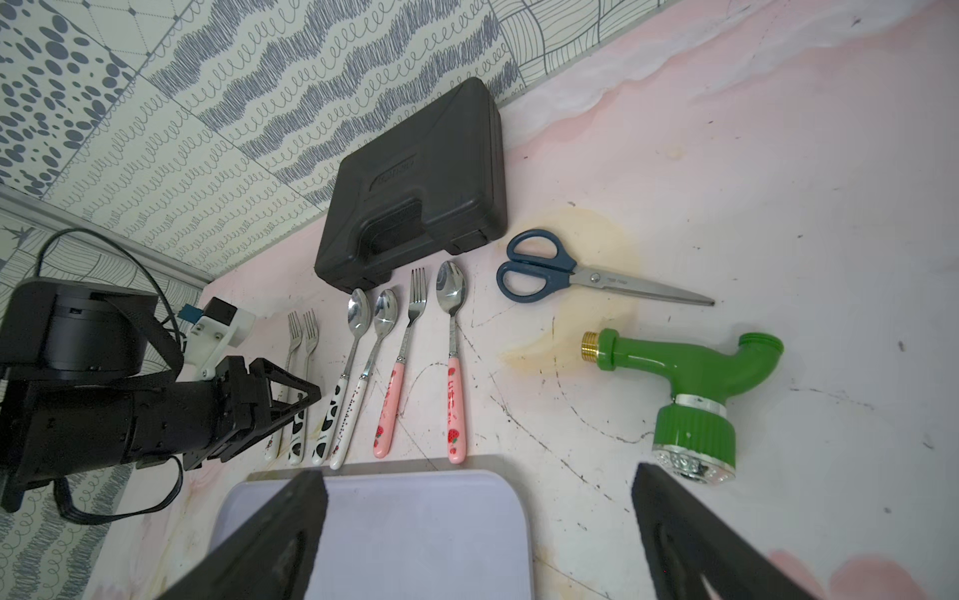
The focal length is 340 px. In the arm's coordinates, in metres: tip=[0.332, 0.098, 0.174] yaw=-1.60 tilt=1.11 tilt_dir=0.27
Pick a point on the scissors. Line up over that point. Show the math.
Scissors: at (557, 269)
Going straight down, the gripper lands at: (601, 508)
Error right in the picture ≈ -0.004 m
Error up in the picture ≈ 0.166 m
Picture right, in the arm's axes = (cos(yaw), sin(yaw)) = (cos(-1.60), sin(-1.60)) = (-0.029, -1.000)
Picture up, in the arm's axes = (-sin(yaw), cos(yaw)) = (1.000, -0.029)
Move = error right · picture right + error up · picture up = -0.004 · (-0.029, -1.000) + 0.166 · (1.000, -0.029) = (0.166, -0.001) m
Target = tip + move = (0.332, 0.098) + (0.166, -0.001) = (0.498, 0.097) m
Length of the move = √(0.166² + (-0.001)²) = 0.166 m
Lined up already (within 0.02 m)? 0.166 ≥ 0.02, so no
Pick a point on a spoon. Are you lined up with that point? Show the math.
Spoon: at (387, 307)
Going straight down, the gripper lands at: (601, 508)
Error right in the picture ≈ -0.195 m
Error up in the picture ≈ 0.181 m
Picture right, in the arm's axes = (cos(yaw), sin(yaw)) = (cos(-1.60), sin(-1.60)) = (-0.029, -1.000)
Picture up, in the arm's axes = (-sin(yaw), cos(yaw)) = (1.000, -0.029)
Move = error right · picture right + error up · picture up = -0.195 · (-0.029, -1.000) + 0.181 · (1.000, -0.029) = (0.187, 0.190) m
Target = tip + move = (0.332, 0.098) + (0.187, 0.190) = (0.519, 0.288) m
Length of the move = √(0.187² + 0.190²) = 0.267 m
Lined up (within 0.02 m)? 0.267 ≥ 0.02, so no
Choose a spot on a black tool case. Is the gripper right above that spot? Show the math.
Black tool case: at (417, 201)
Going straight down, the gripper lands at: (601, 508)
Error right in the picture ≈ -0.123 m
Error up in the picture ≈ 0.255 m
Picture right, in the arm's axes = (cos(yaw), sin(yaw)) = (cos(-1.60), sin(-1.60)) = (-0.029, -1.000)
Picture up, in the arm's axes = (-sin(yaw), cos(yaw)) = (1.000, -0.029)
Move = error right · picture right + error up · picture up = -0.123 · (-0.029, -1.000) + 0.255 · (1.000, -0.029) = (0.259, 0.116) m
Target = tip + move = (0.332, 0.098) + (0.259, 0.116) = (0.591, 0.214) m
Length of the move = √(0.259² + 0.116²) = 0.284 m
Lined up (within 0.02 m)? 0.284 ≥ 0.02, so no
